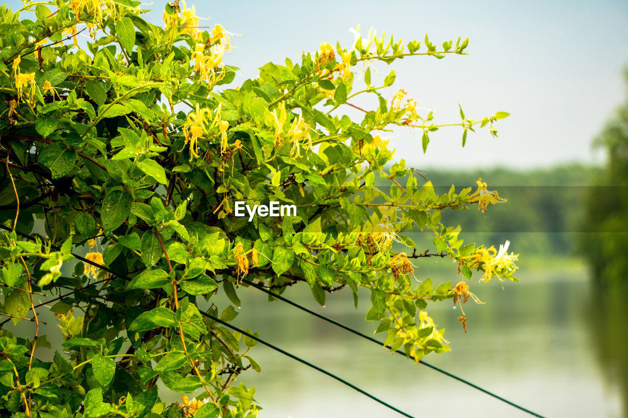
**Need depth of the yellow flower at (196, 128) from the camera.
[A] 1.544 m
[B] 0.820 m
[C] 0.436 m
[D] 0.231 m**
B

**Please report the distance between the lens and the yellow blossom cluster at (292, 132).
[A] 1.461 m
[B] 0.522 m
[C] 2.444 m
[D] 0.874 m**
D

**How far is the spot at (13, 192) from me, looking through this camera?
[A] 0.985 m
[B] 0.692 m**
A

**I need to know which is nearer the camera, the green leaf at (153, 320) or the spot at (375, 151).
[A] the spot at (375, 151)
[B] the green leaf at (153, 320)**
B

